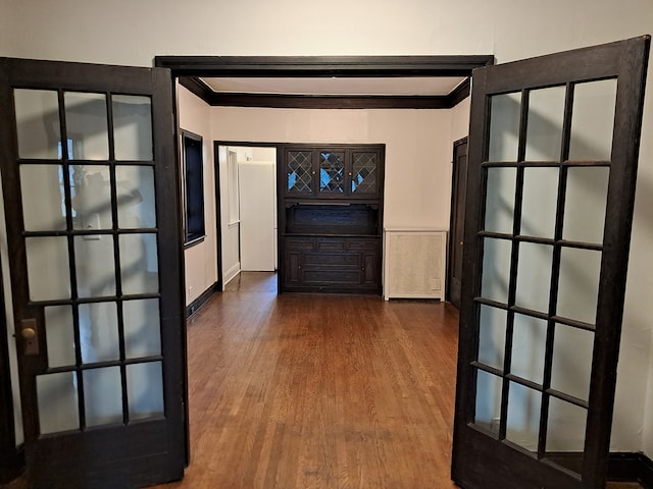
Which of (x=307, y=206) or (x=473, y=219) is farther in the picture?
(x=307, y=206)

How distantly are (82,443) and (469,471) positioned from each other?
1.98 metres

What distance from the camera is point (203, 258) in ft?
18.9

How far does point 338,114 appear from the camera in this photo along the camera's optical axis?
6047 millimetres

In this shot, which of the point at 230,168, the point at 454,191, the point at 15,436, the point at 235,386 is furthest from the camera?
the point at 230,168

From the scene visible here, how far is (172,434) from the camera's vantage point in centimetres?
227

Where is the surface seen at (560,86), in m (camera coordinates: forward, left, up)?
(1.79, -0.97, 0.66)

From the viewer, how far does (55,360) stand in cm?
212

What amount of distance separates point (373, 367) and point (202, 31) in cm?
291

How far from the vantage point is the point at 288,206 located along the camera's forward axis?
6.22m

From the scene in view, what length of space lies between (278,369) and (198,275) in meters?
2.25

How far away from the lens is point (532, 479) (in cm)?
199

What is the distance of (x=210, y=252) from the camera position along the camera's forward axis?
20.0ft

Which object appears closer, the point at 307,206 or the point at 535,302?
the point at 535,302

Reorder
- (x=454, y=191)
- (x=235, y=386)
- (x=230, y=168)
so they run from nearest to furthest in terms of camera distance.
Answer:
(x=235, y=386) → (x=454, y=191) → (x=230, y=168)

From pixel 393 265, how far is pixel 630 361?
3.79 metres

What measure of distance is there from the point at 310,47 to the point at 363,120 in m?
4.01

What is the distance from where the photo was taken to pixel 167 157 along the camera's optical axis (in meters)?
2.09

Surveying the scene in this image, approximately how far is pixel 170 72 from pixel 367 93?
413 cm

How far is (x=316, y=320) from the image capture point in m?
5.12

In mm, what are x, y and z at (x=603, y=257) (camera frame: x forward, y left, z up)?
(1706, -1098, -51)

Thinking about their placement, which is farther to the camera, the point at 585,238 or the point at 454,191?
the point at 454,191

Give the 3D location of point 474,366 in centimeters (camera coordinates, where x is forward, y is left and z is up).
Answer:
(217, -75, -61)
